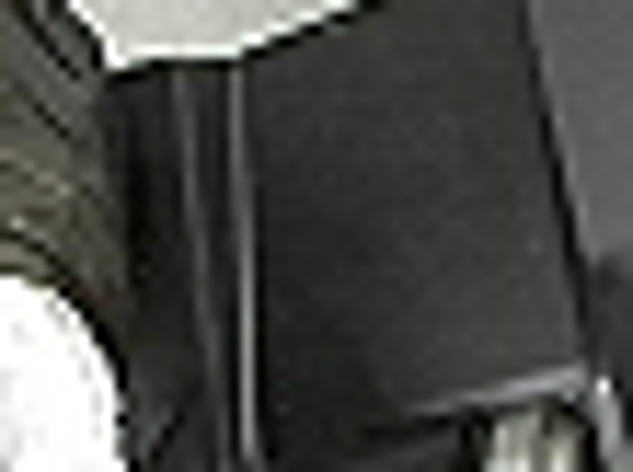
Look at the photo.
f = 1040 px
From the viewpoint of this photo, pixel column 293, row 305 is 0.59 metres away.
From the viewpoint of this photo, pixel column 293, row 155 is 0.61 metres away.
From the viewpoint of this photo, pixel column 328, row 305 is 0.58 metres away.
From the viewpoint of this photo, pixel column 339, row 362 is 0.57 metres away.
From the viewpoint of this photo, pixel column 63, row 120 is 0.39 metres away.
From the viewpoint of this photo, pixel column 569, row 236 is 0.51 metres away.
